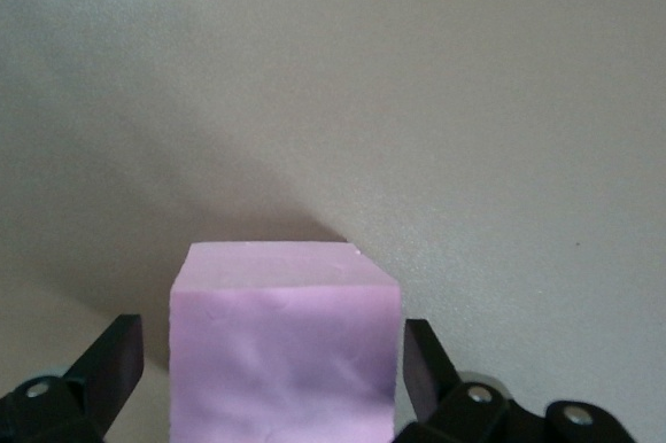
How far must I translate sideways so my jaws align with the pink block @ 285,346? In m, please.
right: 0.006
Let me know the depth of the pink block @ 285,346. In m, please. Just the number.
0.115
